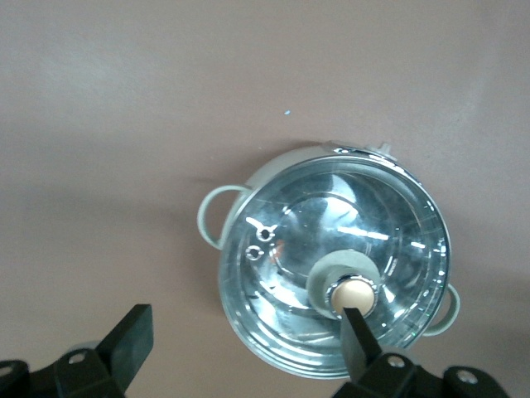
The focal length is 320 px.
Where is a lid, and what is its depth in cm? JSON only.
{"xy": [359, 238], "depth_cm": 40.3}
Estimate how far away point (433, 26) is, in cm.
41.7
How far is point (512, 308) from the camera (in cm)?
49.6
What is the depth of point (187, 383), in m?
0.500
